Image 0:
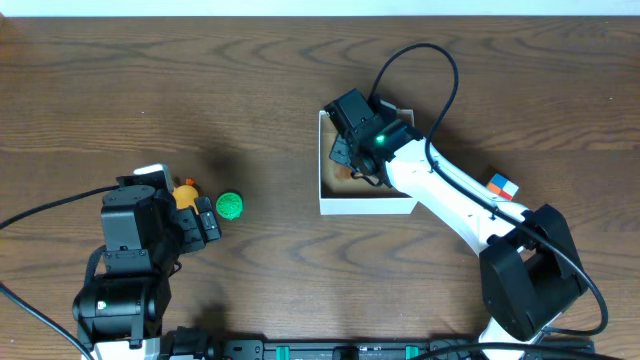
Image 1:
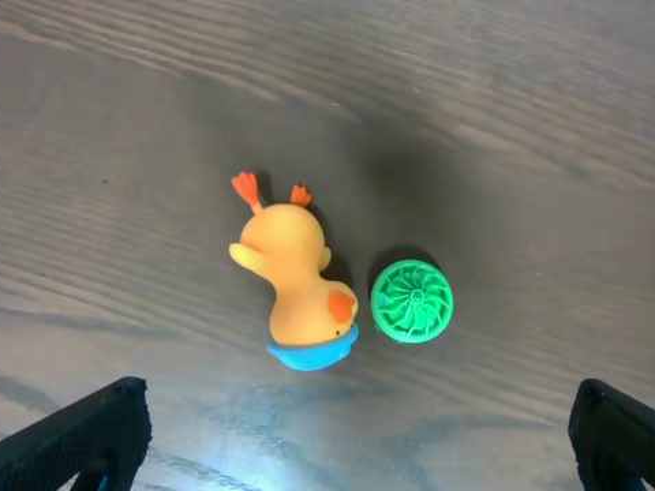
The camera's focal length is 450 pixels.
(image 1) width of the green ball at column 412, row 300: 2 inches.
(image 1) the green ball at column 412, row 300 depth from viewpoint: 11 inches.
